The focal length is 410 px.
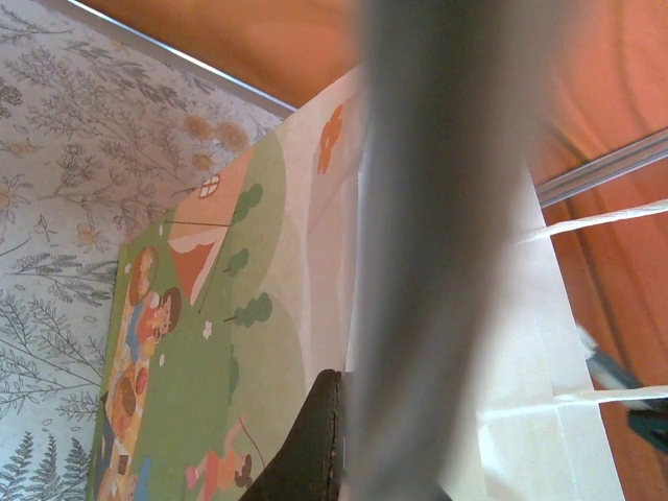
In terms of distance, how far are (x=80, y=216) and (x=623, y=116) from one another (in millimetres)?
759

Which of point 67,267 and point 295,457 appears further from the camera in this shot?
point 67,267

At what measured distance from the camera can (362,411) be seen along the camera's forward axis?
71 millimetres

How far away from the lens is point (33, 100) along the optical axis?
312 mm

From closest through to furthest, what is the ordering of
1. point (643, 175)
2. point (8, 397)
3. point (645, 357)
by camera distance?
point (8, 397), point (645, 357), point (643, 175)

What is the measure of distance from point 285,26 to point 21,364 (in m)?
0.398

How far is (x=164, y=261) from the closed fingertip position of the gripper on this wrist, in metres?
0.179

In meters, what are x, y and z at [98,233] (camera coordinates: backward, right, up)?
(-0.310, -0.181, 0.012)

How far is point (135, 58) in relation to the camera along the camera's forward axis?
38.8 centimetres

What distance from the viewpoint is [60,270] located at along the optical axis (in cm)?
28.5

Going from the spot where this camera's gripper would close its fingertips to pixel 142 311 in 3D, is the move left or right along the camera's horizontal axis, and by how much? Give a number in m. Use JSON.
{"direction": "left", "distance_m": 0.121}

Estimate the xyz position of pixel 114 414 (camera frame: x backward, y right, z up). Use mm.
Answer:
(-241, -132, -99)

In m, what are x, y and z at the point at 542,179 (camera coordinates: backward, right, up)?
(-0.807, 0.414, 0.140)

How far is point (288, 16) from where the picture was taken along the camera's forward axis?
435mm

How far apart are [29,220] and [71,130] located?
0.085 meters

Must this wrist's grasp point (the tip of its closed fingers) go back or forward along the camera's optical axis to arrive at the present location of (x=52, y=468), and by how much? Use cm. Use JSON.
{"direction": "forward", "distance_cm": 15.0}

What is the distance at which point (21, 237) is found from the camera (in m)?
0.276

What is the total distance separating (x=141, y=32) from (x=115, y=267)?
0.865 ft

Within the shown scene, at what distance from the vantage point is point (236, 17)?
428 mm

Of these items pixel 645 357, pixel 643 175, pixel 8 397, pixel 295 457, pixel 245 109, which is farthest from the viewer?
pixel 643 175

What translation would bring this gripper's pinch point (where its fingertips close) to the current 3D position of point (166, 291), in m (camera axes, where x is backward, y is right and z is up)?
(-0.132, -0.096, 0.009)

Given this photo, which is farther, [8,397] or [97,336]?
[97,336]

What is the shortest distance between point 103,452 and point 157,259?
0.392 ft

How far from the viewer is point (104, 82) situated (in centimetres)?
35.8

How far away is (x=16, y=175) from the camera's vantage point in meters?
0.287

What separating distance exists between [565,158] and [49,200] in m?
0.785

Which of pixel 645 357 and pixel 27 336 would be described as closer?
pixel 27 336
